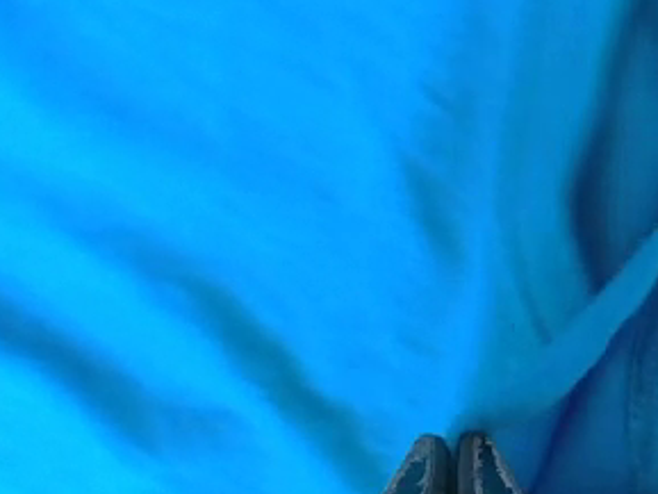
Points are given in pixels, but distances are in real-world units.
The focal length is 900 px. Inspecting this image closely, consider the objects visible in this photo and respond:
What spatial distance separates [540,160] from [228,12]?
7.1 cm

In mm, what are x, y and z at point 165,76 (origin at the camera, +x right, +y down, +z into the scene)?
(-34, -36, 202)

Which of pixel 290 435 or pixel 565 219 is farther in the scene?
pixel 290 435

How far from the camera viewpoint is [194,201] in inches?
8.18

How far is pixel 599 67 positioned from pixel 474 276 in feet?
0.161

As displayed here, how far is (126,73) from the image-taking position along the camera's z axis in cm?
20.6

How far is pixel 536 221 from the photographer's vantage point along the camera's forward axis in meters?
0.168

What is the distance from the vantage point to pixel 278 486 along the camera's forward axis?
0.219 metres

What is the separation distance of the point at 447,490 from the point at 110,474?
151 millimetres

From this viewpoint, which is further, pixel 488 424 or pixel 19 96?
pixel 19 96

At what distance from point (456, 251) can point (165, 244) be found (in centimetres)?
7.1

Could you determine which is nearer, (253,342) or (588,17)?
(588,17)

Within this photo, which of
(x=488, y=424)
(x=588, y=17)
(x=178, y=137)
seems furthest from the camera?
(x=178, y=137)

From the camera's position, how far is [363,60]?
0.589 ft

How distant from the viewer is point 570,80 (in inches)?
6.24

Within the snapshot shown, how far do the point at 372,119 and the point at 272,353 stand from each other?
0.061 m

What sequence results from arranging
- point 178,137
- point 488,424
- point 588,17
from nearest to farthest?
point 588,17 → point 488,424 → point 178,137

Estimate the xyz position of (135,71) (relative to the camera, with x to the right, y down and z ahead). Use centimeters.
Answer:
(-4.1, -3.7, 20.5)

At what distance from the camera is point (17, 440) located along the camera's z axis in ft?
0.836

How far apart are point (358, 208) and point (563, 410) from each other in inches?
2.35

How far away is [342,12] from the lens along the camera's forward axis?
0.179 m

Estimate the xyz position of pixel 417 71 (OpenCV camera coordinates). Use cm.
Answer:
(1.7, -3.3, 17.5)

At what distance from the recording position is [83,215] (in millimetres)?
222
